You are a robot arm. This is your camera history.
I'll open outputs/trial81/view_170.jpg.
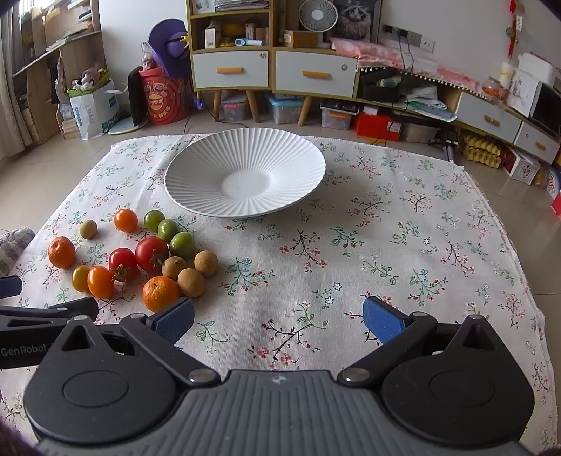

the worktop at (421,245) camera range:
29.4 centimetres
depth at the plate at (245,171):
37.2 centimetres
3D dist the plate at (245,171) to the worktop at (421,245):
26.4 centimetres
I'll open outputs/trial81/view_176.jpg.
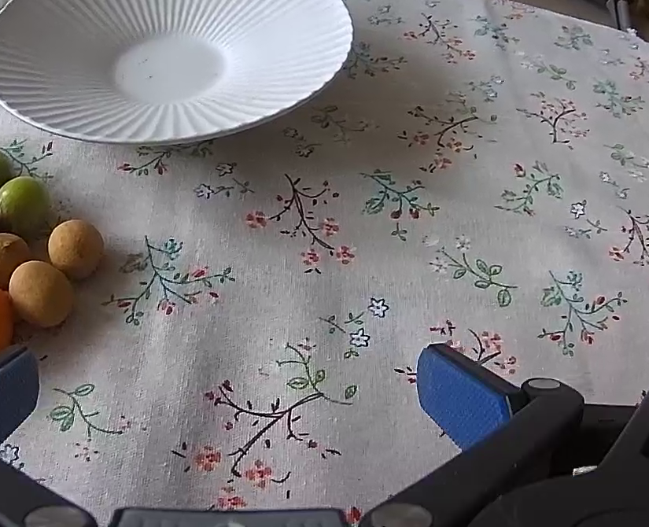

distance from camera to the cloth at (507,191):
31.7 centimetres
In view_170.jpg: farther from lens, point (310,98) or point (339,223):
point (310,98)
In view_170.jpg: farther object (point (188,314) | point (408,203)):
point (408,203)
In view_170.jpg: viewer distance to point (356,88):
101.3 centimetres
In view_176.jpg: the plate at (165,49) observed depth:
33.6 centimetres
